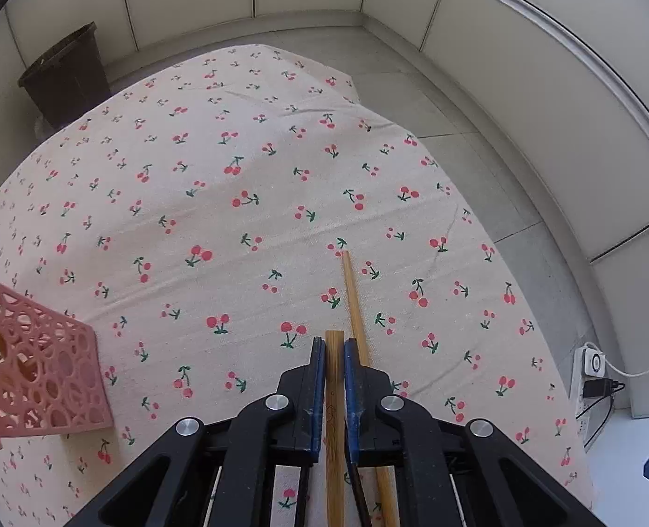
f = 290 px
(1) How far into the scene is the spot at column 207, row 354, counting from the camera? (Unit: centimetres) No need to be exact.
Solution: approx. 15 cm
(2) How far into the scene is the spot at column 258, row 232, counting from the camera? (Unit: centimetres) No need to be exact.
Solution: approx. 18 cm
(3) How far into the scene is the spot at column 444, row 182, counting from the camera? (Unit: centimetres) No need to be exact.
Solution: approx. 22 cm
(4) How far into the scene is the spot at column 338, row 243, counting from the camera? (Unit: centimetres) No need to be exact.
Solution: approx. 18 cm
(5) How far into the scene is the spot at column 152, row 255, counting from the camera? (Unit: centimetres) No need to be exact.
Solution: approx. 16 cm
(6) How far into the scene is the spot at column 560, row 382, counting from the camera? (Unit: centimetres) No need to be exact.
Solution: approx. 15 cm
